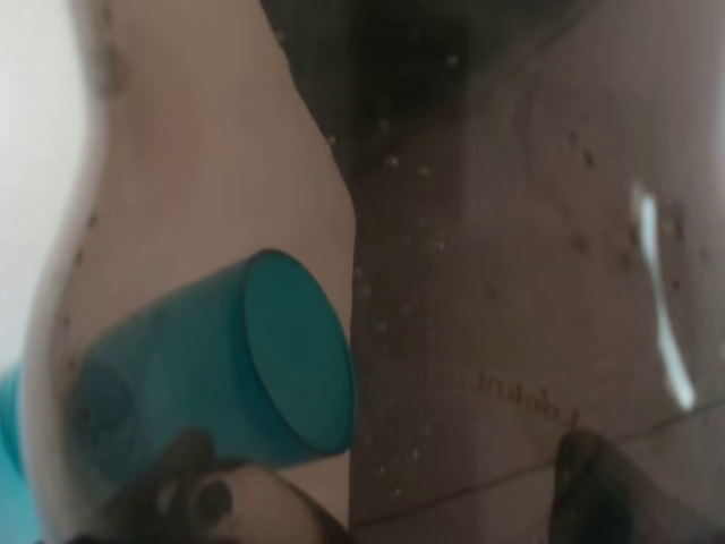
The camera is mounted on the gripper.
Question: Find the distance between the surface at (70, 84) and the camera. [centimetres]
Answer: The camera is 28.5 centimetres from the surface at (70, 84).

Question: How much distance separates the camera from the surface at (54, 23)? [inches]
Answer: I'd say 11.4 inches.

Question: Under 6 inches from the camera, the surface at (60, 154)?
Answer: nope

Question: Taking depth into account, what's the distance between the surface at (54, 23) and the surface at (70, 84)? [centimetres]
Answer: My estimate is 2.8 centimetres.

